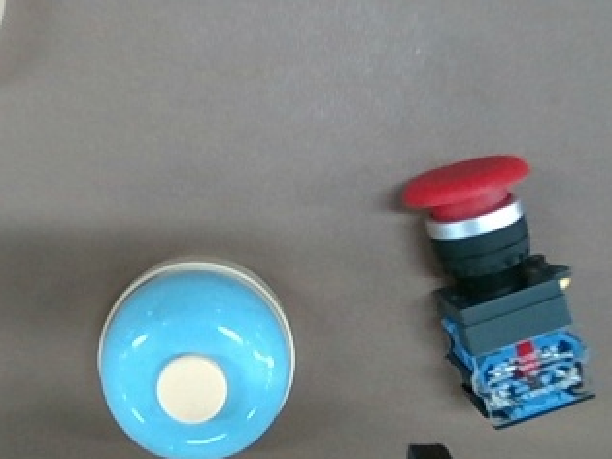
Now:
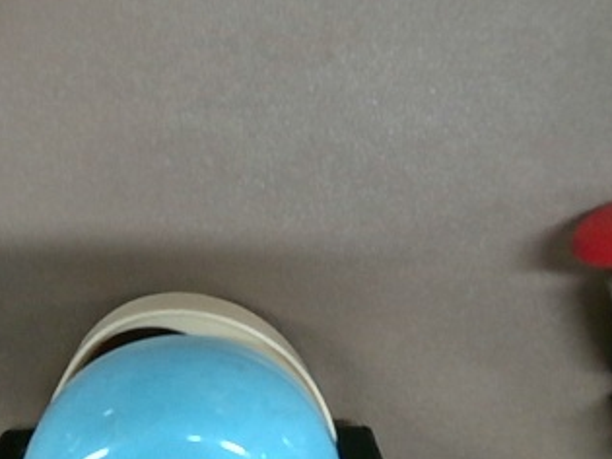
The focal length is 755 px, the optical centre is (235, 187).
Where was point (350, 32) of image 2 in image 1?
[272, 57]
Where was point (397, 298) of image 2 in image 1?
[299, 226]
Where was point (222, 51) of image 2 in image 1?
[190, 69]
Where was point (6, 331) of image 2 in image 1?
[54, 243]
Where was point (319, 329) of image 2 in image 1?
[250, 245]
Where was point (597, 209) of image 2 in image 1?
[428, 172]
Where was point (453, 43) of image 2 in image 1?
[338, 65]
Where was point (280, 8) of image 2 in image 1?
[228, 42]
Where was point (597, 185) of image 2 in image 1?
[429, 157]
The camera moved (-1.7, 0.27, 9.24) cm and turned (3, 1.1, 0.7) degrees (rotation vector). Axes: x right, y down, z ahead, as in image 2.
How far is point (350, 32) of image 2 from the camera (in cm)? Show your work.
In image 1: (272, 57)
Lens distortion: small
Without the rotation = (272, 57) rotated by (-3, -1.1, -0.7) degrees = (256, 97)
Disparity in x = 256 - 350 = -94 px
Pixels from centre = 256 - 235 = 21 px
Depth = (focal length · move right - pixels from centre · move ahead) / disparity = (755 · (-1.7) - 21 · 9.24) / (-94) = (-1283.5 - 194.04) / (-94) = -1477.54 / (-94) = 15.7 cm
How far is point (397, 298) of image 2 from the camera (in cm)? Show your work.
In image 1: (299, 226)
Lens distortion: small
Without the rotation = (299, 226) rotated by (-3, -1.1, -0.7) degrees = (285, 265)
Disparity in x = 285 - 397 = -112 px
Pixels from centre = 285 - 235 = 50 px
Depth = (focal length · move right - pixels from centre · move ahead) / disparity = (755 · (-1.7) - 50 · 9.24) / (-112) = (-1283.5 - 462) / (-112) = -1745.5 / (-112) = 15.6 cm
